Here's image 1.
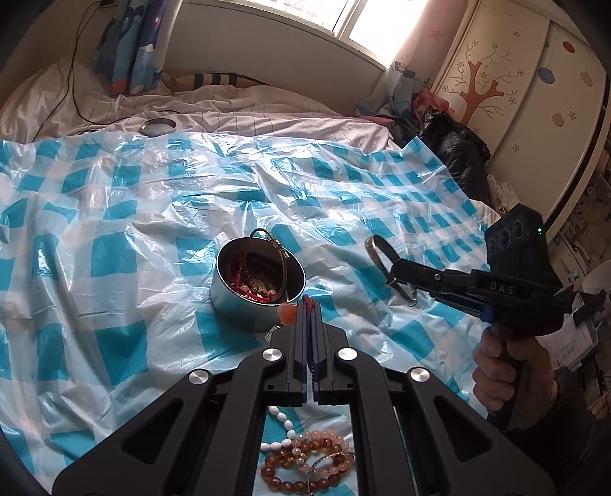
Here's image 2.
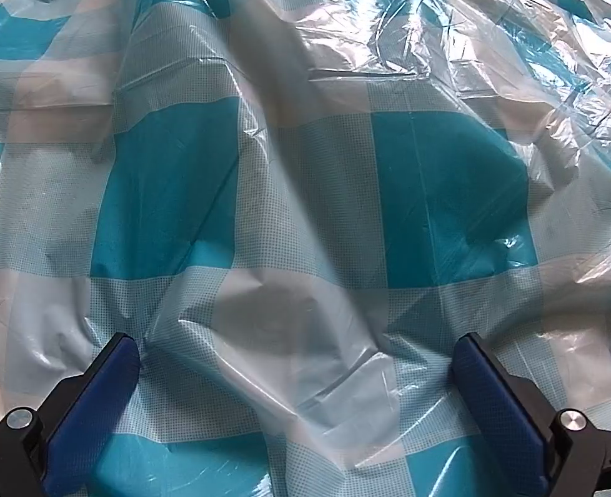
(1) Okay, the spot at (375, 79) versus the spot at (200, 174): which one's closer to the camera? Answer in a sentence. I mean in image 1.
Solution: That's the spot at (200, 174).
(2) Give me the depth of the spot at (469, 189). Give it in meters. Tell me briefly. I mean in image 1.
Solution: About 0.742 m.
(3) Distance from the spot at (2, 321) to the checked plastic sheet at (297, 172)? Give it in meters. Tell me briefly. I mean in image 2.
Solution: Somewhere around 0.111 m.
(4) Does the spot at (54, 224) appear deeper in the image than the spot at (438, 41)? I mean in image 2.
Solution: no
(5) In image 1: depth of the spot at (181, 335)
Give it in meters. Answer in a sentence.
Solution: The depth is 0.187 m.
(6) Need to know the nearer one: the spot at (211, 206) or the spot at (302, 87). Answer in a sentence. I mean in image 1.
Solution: The spot at (211, 206) is the nearer one.
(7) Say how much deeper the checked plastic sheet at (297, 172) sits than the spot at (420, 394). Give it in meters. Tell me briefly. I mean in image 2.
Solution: 0.023 m, approximately.
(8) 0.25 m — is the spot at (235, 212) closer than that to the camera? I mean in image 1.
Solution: no
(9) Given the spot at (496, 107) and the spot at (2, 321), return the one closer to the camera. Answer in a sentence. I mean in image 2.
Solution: Pretty sure it's the spot at (2, 321).
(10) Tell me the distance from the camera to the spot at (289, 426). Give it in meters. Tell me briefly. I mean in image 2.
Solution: Depth: 0.089 m.
